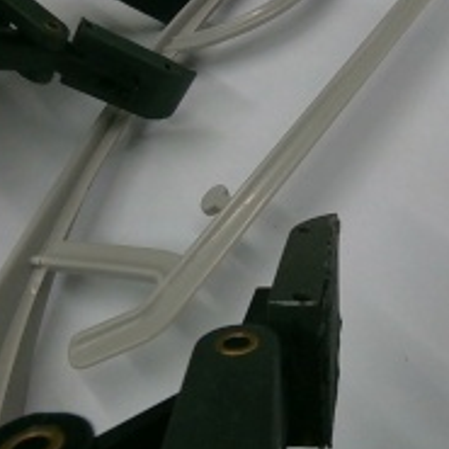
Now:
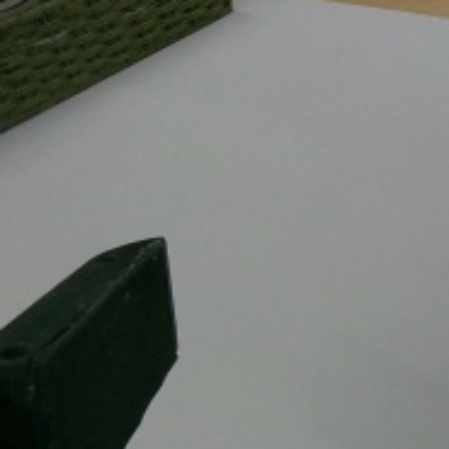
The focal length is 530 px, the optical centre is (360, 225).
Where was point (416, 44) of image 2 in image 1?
out of view
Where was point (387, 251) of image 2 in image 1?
out of view
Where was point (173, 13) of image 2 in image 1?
out of view
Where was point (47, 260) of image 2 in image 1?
hidden
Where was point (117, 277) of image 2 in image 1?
on the gripper
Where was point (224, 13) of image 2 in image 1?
out of view
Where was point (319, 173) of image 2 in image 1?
out of view
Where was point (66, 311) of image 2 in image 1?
on the gripper
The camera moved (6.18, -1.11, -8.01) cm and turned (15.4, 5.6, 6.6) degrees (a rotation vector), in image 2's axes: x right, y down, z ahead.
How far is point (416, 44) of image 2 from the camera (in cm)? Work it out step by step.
Match in image 1: out of view, so can't triangulate
Depth by eye: about 44.9 cm
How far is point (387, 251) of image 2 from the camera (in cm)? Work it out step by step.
Match in image 1: out of view, so can't triangulate
Depth by eye: about 27.4 cm
